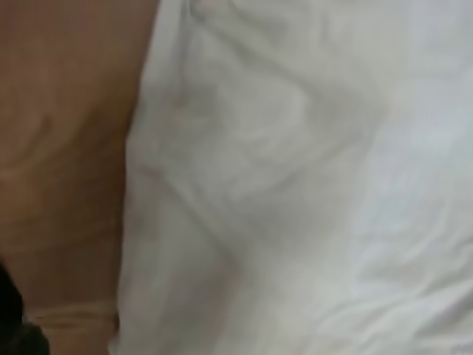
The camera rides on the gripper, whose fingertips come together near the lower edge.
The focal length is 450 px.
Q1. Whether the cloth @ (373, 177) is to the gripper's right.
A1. yes

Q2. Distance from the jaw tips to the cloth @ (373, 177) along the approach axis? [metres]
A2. 0.193

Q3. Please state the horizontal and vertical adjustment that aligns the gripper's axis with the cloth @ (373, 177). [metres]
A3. 0.070 right; 0.046 down

